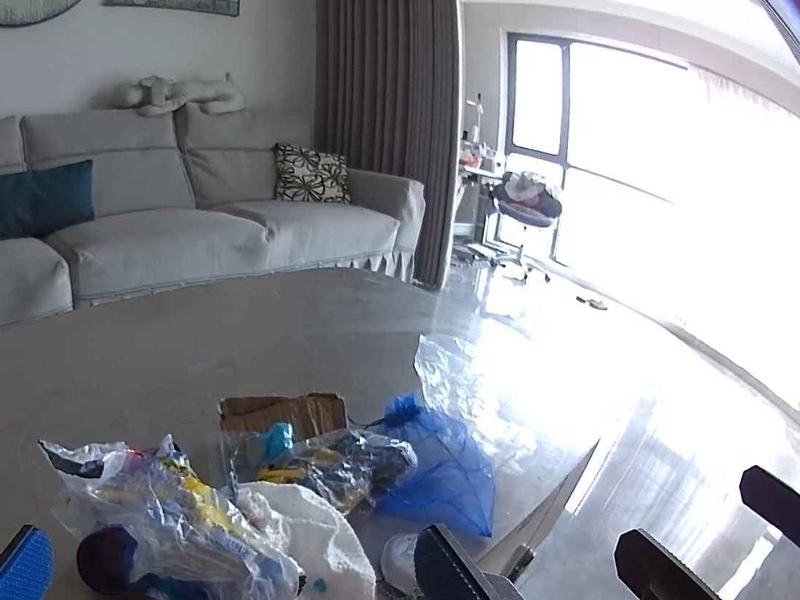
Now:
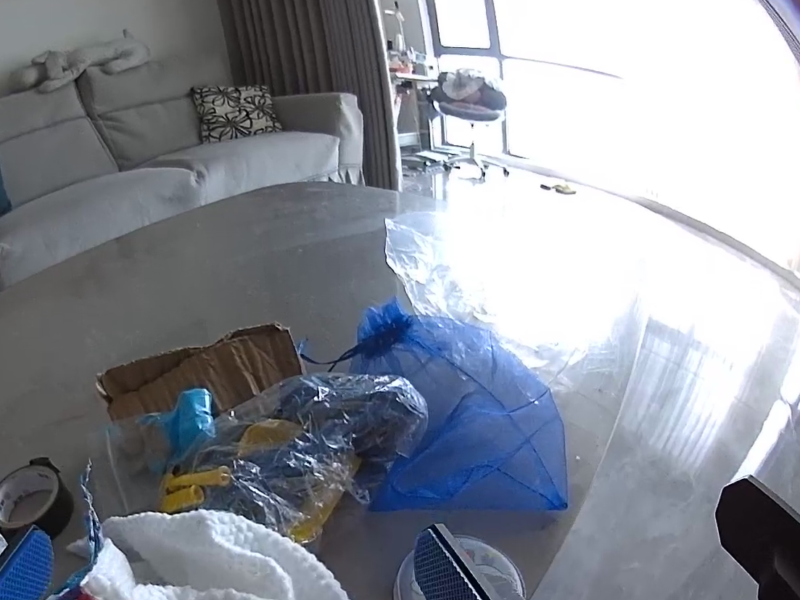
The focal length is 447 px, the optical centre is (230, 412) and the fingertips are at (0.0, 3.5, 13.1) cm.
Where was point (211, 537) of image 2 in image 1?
[301, 496]
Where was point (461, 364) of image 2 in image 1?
[446, 443]
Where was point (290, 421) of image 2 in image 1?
[340, 453]
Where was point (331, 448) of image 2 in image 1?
[362, 470]
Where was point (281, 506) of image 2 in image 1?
[330, 495]
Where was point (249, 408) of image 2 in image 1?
[316, 441]
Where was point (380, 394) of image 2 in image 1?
[392, 448]
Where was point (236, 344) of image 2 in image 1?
[310, 401]
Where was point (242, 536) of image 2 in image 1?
[315, 500]
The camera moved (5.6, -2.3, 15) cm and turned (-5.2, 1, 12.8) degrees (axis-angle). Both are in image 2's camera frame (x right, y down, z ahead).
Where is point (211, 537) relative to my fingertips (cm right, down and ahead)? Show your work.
In image 1: (301, 496)
Lens distortion: small
With the camera's turn undone = (301, 496) rotated by (5.2, -1, -12.8) degrees = (304, 438)
Parallax in y = 438 - 537 = -99 px
Pixels from centre = 438 - 412 = 26 px
Depth = (focal length * move down - pixels from centre * move ahead) / parallax = (447 * (-2.3) - 26 * 15) / (-99) = (-1028.1 - 390) / (-99) = -1418.1 / (-99) = 14.3 cm
Right of the camera = (x - centre x) * depth / focal length = (211 - 230) * 14.3 / 447 = -0.6 cm
Down from the camera = (y - centre y) * depth / focal length = (537 - 412) * 14.3 / 447 = 4.0 cm
From the fingertips = (right, down, depth) - fingertips = (-0.6, 4.0, 14.3) - (0.0, 3.5, 13.1) = (-0.6, 0.5, 1.2) cm
If I closed now, would that point be between the fingertips? maybe
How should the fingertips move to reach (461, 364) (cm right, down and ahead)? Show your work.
In image 1: (446, 443)
Lens distortion: too large to triangulate
Depth ~ 22.0 cm
Right of the camera ~ 12.6 cm
Down from the camera ~ -2.6 cm
From the fingertips = (right, down, depth) - fingertips = (12.6, -2.6, 22.0) - (0.0, 3.5, 13.1) = (12.6, -6.1, 8.9) cm
If I closed now, would that point be between the fingertips? no
